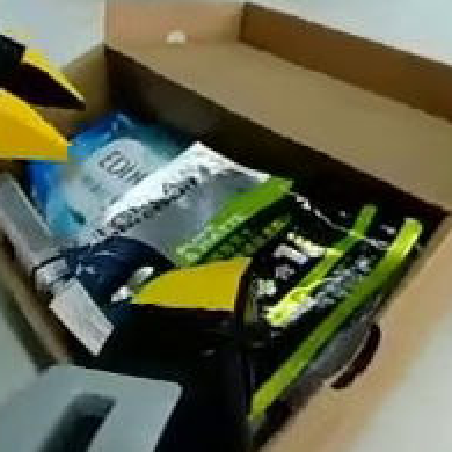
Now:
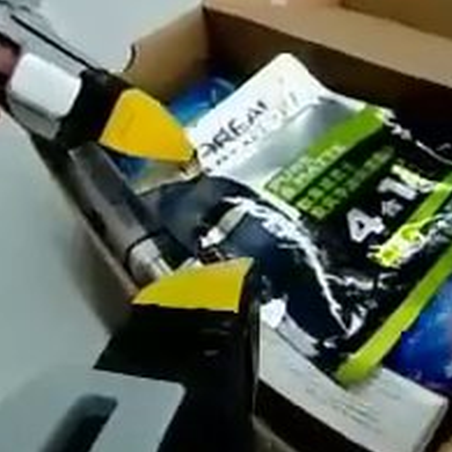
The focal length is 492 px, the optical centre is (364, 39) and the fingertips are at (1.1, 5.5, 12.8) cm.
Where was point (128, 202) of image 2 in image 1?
[33, 229]
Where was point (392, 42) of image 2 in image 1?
[280, 84]
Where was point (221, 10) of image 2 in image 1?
[119, 50]
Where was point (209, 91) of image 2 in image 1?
[110, 124]
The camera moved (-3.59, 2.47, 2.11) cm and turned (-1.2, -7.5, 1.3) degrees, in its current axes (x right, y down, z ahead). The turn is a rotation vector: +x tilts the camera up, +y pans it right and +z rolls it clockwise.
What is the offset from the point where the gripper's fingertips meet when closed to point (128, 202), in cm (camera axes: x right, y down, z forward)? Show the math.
Same point in image 1: (33, 229)
Lens distortion: too large to triangulate
Depth ~ 23.3 cm
Right of the camera ~ -12.7 cm
Down from the camera ~ 8.8 cm
From the fingertips = (right, down, depth) - fingertips = (-12.7, 8.8, 23.3) - (1.1, 5.5, 12.8) = (-13.8, 3.3, 10.5) cm
Is that point where the fingertips would close? no
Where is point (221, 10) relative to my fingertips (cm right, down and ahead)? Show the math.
Same point in image 1: (119, 50)
Lens distortion: too large to triangulate
Depth ~ 32.7 cm
Right of the camera ~ -9.8 cm
Down from the camera ~ -2.0 cm
From the fingertips = (right, down, depth) - fingertips = (-9.8, -2.0, 32.7) - (1.1, 5.5, 12.8) = (-10.9, -7.5, 19.9) cm
Is that point where the fingertips would close? no
